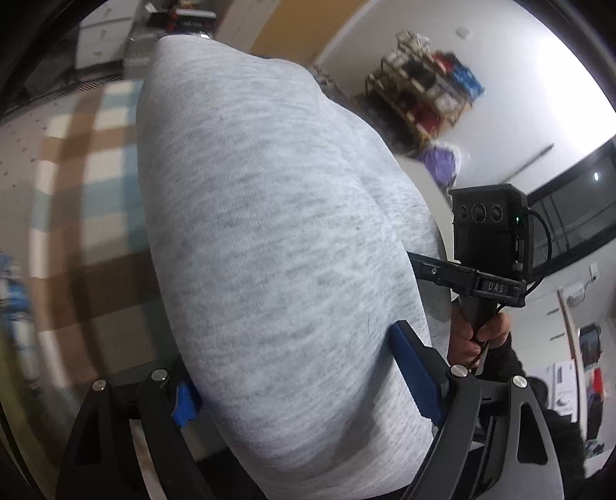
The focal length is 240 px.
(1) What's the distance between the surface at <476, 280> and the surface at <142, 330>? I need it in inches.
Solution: 12.2 in
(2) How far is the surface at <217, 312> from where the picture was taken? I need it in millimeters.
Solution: 78 mm
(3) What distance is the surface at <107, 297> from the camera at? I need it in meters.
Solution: 0.182 m
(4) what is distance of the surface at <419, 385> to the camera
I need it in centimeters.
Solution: 8.3 cm
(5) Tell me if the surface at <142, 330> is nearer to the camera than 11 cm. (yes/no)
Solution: no
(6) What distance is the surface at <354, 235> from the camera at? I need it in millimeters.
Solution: 107 mm
